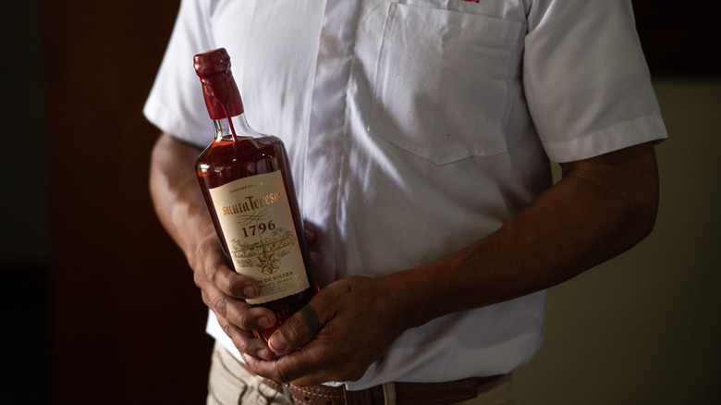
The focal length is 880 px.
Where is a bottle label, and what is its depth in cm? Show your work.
Location: (262, 234)
Opposite edges: (240, 178), (285, 296)
Size in pixels = √((285 − 240)² + (296 − 178)²) = 126 px
Physical size ≈ 11.4 cm
Depth = focal length × physical size ÷ size in pixels = 880 × 11.4 ÷ 126 = 79.6 cm
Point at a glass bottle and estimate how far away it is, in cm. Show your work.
Location: (252, 198)
Opposite edges: (208, 51), (288, 314)
Size in pixels = √((288 − 208)² + (314 − 51)²) = 275 px
Physical size ≈ 25.0 cm
Depth = focal length × physical size ÷ size in pixels = 880 × 25.0 ÷ 275 = 80.0 cm
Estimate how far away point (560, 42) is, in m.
0.846
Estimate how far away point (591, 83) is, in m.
0.842
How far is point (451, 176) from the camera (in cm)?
88.8
